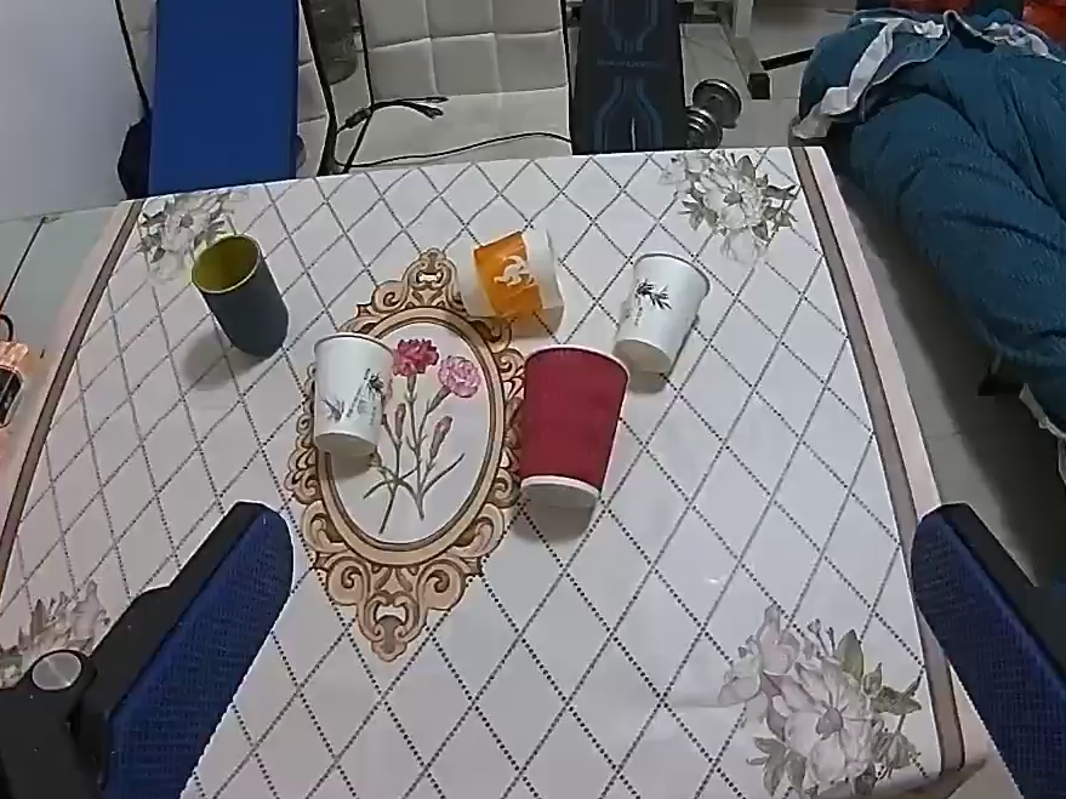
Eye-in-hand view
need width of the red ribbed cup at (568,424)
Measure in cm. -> Approx. 7.3 centimetres.
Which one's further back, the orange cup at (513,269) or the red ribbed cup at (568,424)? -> The orange cup.
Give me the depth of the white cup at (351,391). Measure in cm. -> Approx. 59.5 centimetres.
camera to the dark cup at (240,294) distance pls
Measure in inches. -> Approx. 24.4 inches.
